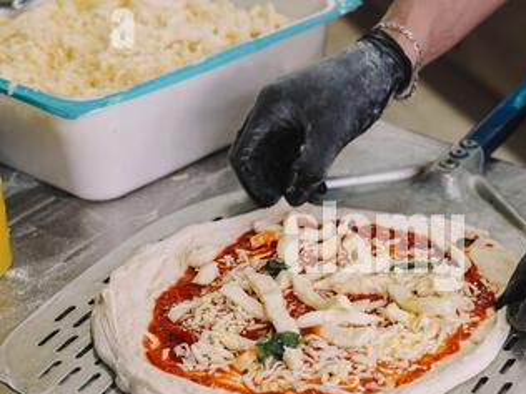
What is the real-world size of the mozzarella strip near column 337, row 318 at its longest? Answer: 0.06 metres
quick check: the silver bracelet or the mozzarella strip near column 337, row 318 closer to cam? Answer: The mozzarella strip
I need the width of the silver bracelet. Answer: 0.06 metres
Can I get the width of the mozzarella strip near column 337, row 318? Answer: 0.01 metres
